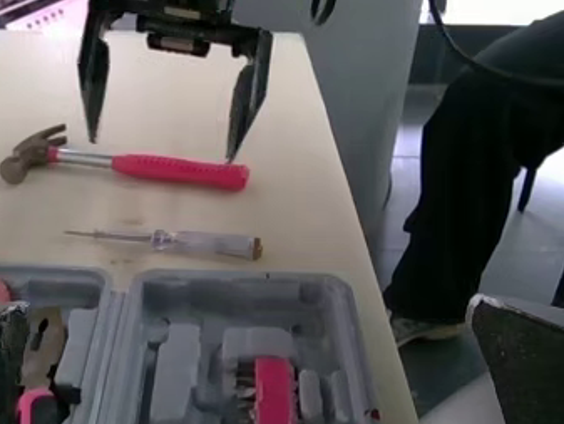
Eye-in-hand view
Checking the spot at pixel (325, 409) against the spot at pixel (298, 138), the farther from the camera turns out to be the spot at pixel (298, 138).
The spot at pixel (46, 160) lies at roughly 467 mm from the camera.
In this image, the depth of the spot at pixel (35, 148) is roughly 464 mm.
